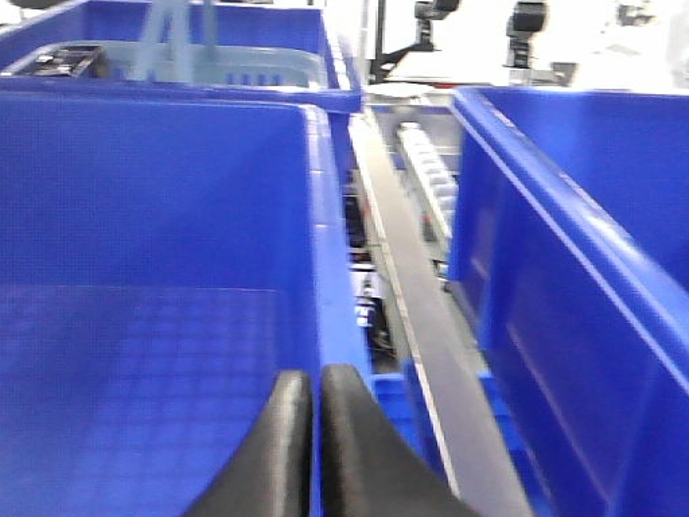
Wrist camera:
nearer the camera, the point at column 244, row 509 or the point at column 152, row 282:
point at column 244, row 509
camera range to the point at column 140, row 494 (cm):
34.8
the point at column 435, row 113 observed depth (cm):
103.7
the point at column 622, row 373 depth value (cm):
29.4
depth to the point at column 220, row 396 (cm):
42.1
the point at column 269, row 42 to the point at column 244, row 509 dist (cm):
90.0
